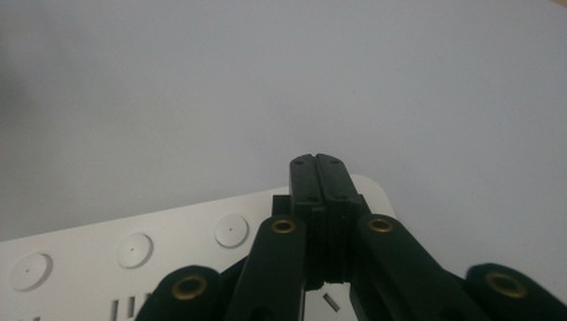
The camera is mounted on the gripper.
Between the surface at 122,289 and the surface at 527,119, the object deeper in the scene is the surface at 527,119.
Between the surface at 114,290 and the surface at 392,46, the object deeper in the scene is the surface at 392,46.
Between the surface at 393,19 and the round buttons seen at 230,230, the object deeper in the scene is the surface at 393,19.
Between the surface at 352,274 and the surface at 510,118, the object deeper in the scene is the surface at 510,118.
The 3D distance between the round buttons seen at 230,230 and the surface at 393,19 comes to 24 cm.
